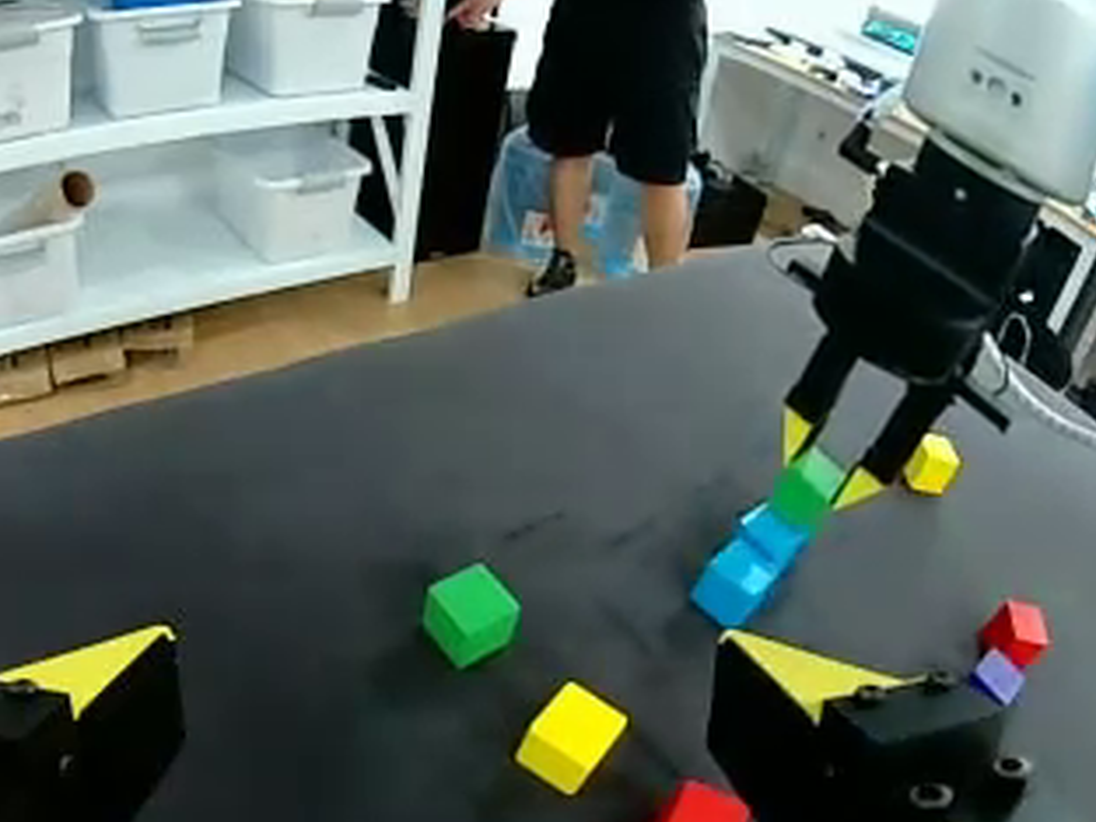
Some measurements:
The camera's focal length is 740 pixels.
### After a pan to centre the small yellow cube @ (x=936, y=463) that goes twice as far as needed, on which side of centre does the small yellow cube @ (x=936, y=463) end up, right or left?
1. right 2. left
2. left

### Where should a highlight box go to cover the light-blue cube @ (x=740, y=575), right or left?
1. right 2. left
1. right

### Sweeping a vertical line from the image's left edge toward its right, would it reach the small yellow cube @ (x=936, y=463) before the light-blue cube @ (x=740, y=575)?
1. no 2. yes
1. no

